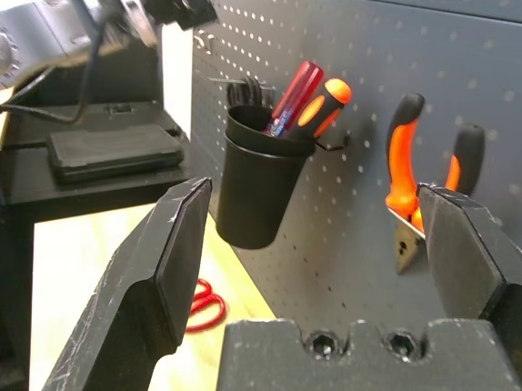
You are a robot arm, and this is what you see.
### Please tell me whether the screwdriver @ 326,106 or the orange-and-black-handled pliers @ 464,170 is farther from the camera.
screwdriver

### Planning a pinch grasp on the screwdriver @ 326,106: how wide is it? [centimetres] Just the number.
2.3

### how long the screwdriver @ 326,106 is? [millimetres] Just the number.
57

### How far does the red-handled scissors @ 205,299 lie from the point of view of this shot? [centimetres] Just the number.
51.7

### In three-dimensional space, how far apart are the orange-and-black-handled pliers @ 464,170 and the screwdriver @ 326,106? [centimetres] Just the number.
12.1

